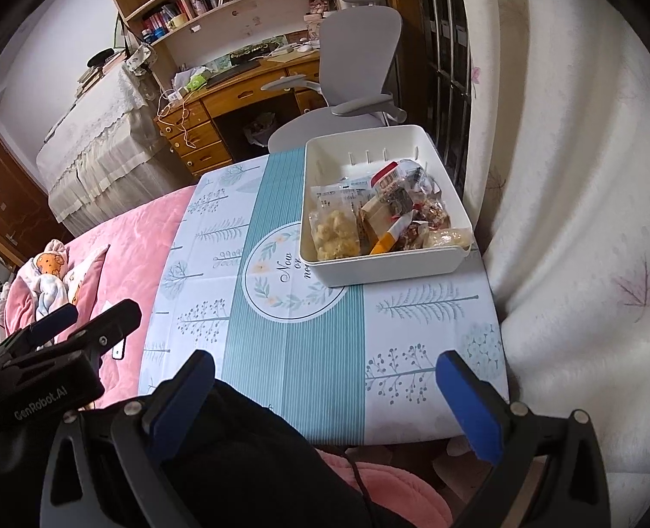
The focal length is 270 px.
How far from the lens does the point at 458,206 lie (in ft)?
1.174

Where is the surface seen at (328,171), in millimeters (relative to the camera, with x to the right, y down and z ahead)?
(8, -207, 568)

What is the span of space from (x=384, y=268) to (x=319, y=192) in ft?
0.543

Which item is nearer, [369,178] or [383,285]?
[383,285]

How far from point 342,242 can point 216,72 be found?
1.734m

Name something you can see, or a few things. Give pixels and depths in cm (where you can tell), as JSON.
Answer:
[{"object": "white curtain", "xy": [582, 237]}, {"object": "small table", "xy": [427, 323], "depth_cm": 36.0}, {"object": "white plastic bin", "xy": [389, 265], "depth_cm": 36.0}]

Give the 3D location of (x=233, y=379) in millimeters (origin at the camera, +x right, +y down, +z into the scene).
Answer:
(-148, 185, 378)

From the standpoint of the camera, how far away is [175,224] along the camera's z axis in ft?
2.690

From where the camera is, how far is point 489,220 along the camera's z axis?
1.461 ft

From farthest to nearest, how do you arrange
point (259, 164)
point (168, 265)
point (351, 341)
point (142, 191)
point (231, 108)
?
point (142, 191) > point (231, 108) > point (259, 164) > point (168, 265) > point (351, 341)

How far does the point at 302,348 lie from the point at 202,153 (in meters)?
1.522

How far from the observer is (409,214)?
401 millimetres

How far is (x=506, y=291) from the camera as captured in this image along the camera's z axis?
34.1 cm

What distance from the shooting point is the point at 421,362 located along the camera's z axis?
13.13 inches

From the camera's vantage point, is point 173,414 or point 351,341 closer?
point 173,414

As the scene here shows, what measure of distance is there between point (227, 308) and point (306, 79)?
3.859 ft

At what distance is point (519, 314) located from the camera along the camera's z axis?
11.55 inches

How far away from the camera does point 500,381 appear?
28.8cm
